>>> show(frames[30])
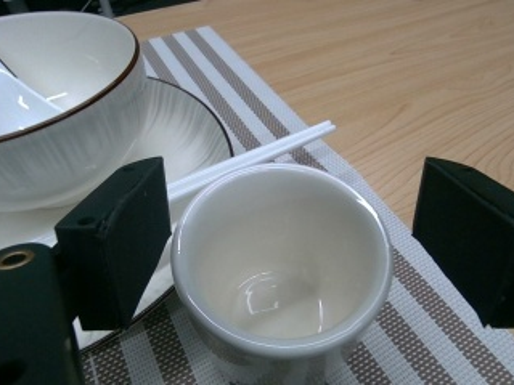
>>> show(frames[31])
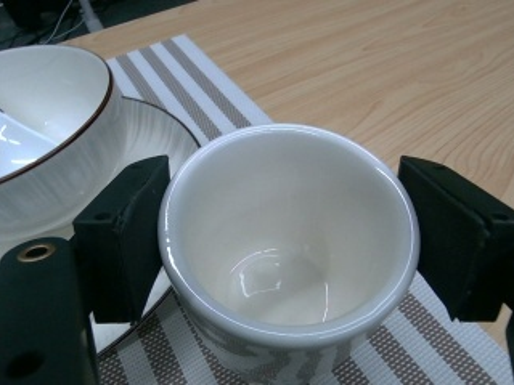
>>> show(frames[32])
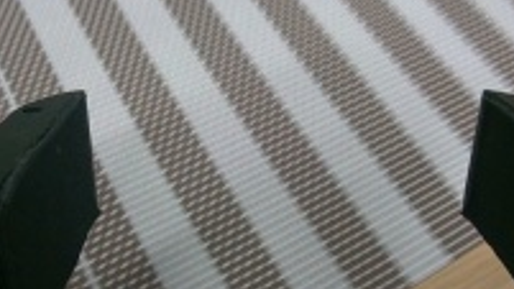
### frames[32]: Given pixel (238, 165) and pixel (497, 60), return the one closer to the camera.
pixel (238, 165)

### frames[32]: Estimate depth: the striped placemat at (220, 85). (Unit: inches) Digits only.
5.5

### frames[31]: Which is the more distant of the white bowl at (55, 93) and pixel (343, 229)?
white bowl at (55, 93)

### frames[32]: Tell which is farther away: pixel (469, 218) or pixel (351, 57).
pixel (351, 57)

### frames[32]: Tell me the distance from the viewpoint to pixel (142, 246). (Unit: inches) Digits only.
4.6

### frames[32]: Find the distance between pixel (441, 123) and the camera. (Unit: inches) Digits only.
5.5

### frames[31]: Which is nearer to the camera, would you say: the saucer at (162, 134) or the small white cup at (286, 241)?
small white cup

